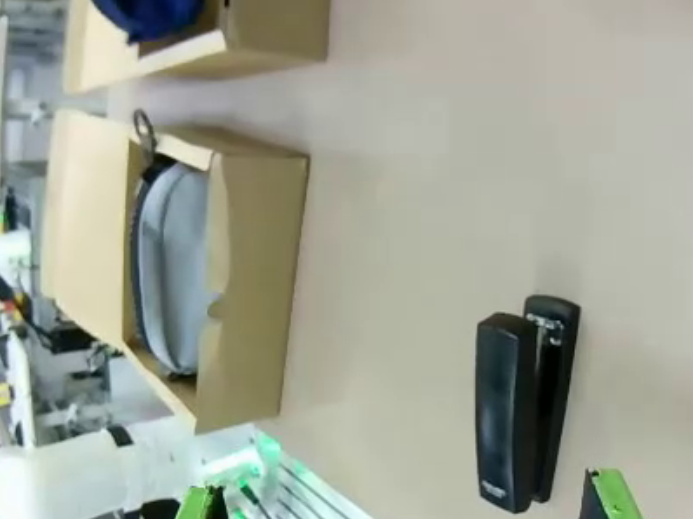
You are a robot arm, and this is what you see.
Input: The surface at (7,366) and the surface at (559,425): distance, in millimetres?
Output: 2429
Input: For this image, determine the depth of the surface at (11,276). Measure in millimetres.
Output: 1956
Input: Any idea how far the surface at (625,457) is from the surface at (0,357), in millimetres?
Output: 2550
